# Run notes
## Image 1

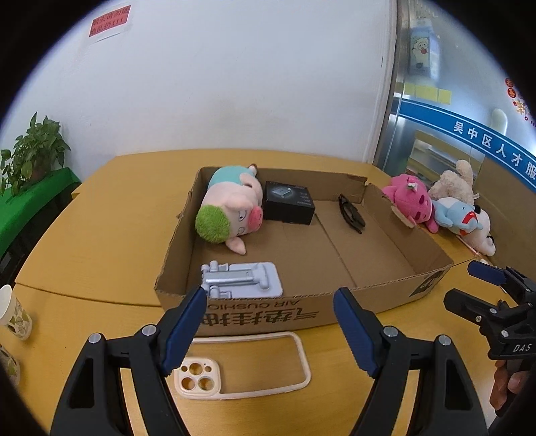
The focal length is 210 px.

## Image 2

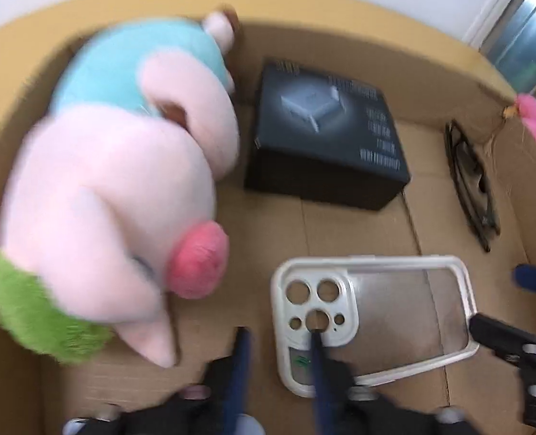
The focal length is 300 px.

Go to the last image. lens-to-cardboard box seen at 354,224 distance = 197 millimetres
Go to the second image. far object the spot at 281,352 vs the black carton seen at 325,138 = The black carton seen at 325,138
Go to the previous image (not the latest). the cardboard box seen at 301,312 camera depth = 203 millimetres
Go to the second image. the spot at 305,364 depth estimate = 143 millimetres
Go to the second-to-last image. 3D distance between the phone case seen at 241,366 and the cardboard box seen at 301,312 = 92 millimetres
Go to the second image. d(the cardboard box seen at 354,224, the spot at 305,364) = 100 millimetres
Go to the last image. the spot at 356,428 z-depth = 63 millimetres
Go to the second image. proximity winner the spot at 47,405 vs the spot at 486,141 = The spot at 47,405
